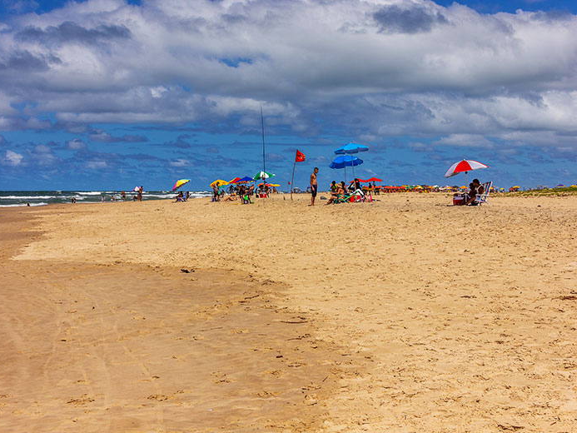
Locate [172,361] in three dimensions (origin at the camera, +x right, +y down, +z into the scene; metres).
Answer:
(-1.47, 1.85, 6.24)

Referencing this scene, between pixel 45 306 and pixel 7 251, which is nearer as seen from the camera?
pixel 45 306

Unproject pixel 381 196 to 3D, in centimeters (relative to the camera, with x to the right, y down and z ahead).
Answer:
(798, -174, 4248)

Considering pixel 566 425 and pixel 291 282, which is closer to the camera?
pixel 566 425

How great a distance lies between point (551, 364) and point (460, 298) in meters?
2.90

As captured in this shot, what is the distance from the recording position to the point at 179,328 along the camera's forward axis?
25.1ft

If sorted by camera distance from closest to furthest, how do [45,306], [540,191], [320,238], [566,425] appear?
1. [566,425]
2. [45,306]
3. [320,238]
4. [540,191]

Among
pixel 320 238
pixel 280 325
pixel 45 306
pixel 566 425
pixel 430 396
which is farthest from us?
pixel 320 238

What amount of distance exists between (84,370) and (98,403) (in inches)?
43.0

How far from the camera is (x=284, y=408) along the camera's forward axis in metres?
4.84

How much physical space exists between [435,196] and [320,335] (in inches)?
1300

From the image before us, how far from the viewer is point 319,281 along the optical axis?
10223 millimetres

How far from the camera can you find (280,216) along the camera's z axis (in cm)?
2169

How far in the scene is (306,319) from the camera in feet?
25.7

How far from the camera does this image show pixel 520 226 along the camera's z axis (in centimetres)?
1374

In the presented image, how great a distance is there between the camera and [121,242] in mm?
17350

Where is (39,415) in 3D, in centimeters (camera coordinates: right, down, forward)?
(-243, 194, 475)

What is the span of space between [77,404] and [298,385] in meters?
2.31

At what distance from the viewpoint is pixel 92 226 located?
23.8 meters

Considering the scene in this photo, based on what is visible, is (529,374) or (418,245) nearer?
(529,374)

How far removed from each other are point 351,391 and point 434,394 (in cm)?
81

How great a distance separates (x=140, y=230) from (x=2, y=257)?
20.6 feet

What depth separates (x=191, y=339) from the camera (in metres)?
7.11
